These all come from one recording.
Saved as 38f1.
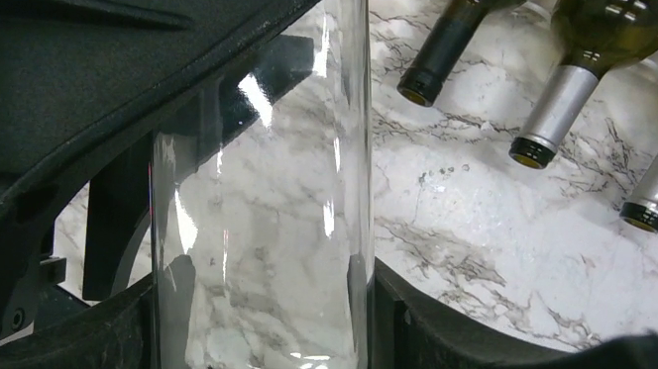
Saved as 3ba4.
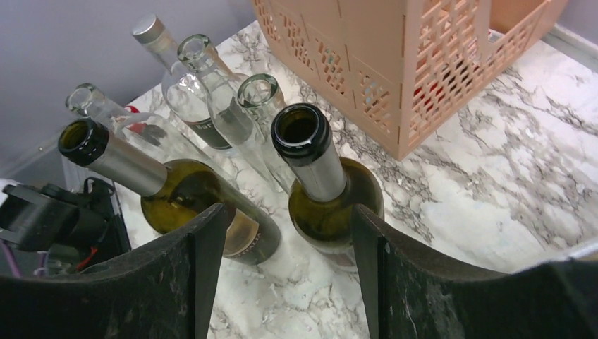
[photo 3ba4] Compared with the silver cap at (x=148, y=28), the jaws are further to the right in the image.
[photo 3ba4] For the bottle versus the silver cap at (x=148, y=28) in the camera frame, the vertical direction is down.
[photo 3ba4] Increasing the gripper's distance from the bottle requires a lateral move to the right.
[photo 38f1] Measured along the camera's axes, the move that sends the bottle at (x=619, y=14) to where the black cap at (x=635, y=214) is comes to 2.9 centimeters right, 13.0 centimeters down and 2.3 centimeters forward.
